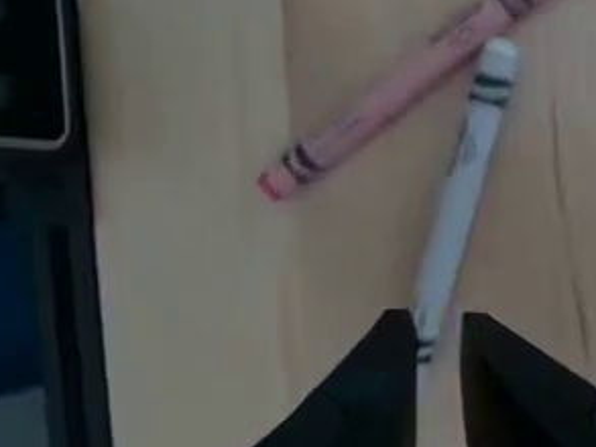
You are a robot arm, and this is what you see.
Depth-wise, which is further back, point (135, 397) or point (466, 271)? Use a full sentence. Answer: Comparing point (466, 271) and point (135, 397), the more distant object is point (135, 397).
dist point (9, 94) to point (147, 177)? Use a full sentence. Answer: The direct distance between point (9, 94) and point (147, 177) works out to 3.8 cm.
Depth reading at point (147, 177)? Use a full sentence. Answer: From the lens, point (147, 177) is about 17.9 cm away.
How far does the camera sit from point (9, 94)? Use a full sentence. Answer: Point (9, 94) sits 15.7 cm from the camera.
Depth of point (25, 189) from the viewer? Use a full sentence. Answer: The camera depth at point (25, 189) is 18.8 cm.
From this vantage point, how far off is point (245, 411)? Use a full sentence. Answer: Point (245, 411) appears at a camera distance of 17.3 cm.
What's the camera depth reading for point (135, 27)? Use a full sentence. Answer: By my estimate, point (135, 27) is 17.8 cm from the camera.
